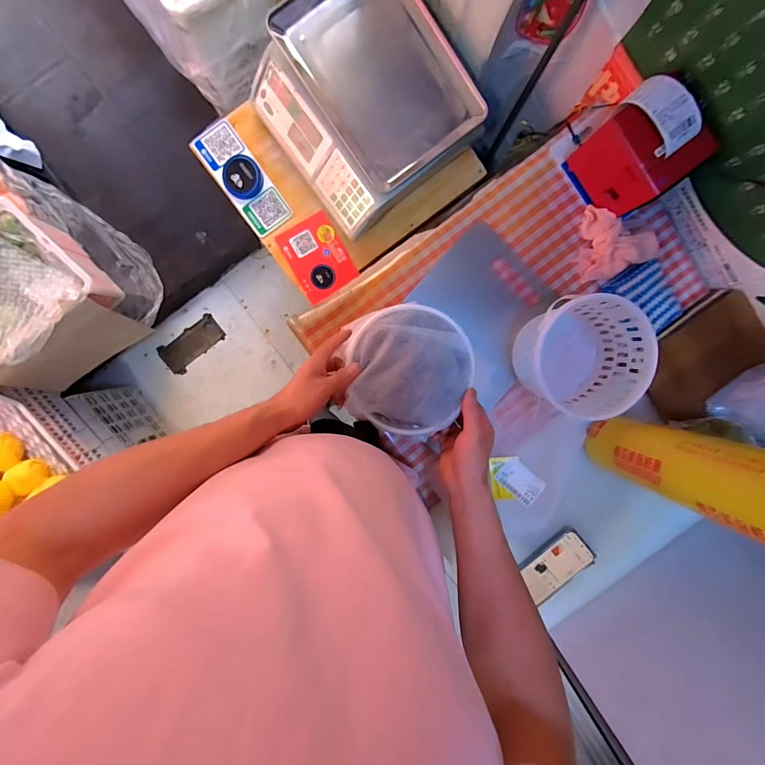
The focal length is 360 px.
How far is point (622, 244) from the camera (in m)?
0.565
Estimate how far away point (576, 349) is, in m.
0.503
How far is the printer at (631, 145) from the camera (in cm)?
52.6
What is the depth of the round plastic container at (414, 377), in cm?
47.9
